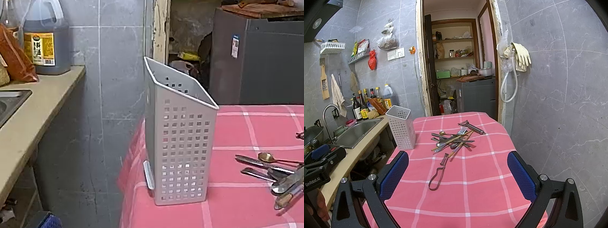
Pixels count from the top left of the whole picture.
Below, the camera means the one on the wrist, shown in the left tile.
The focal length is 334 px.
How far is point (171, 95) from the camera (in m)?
0.359
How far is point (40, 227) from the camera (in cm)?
9.3
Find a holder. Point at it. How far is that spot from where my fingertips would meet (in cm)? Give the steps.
Where the fingertips would meet: at (200, 206), depth ≈ 13.1 cm
Holder: at (179, 138), depth ≈ 38.6 cm
Forward = object depth - fingertip depth = 38.6 - 13.1 = 25.5 cm
Right of the fingertips ≈ -2.5 cm
Down from the fingertips ≈ -1.3 cm
Total distance = √(forward² + right² + down²) = √(25.5² + (-2.5)² + (-1.3)²) = 25.7 cm
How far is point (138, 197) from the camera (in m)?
0.435
